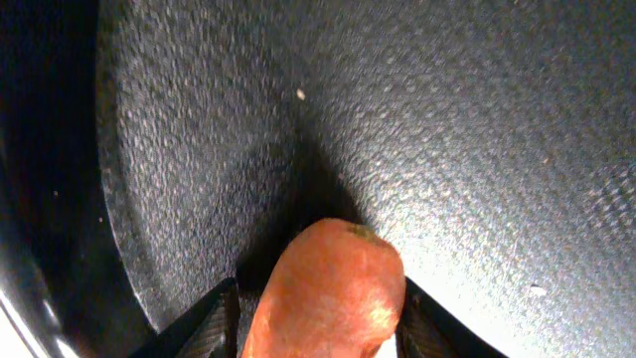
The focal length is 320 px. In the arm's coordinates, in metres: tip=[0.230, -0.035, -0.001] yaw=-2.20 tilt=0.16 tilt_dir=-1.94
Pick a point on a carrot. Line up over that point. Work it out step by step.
Carrot: pixel (332, 299)
Going straight down, the gripper lands at: (311, 274)
Offset right in the image ≈ 0.000 m
Offset up in the image ≈ 0.016 m (measured parallel to the ground, though from here the point appears below the landing spot)
Image right, in the arm's axes = (cos(yaw), sin(yaw)) = (cos(-2.20), sin(-2.20)) = (-0.589, -0.808)
Image up, in the arm's axes = (-sin(yaw), cos(yaw)) = (0.808, -0.589)
Move = offset right · image right + offset up · image up = 0.000 · (-0.589, -0.808) + 0.016 · (0.808, -0.589) = (0.013, -0.009) m
New position = tip + move = (0.230, -0.035) + (0.013, -0.009) = (0.243, -0.044) m
Length of the move = √(0.013² + (-0.009)²) = 0.016 m
Lined up before the move (within 0.02 m)? 0.016 < 0.02, so yes
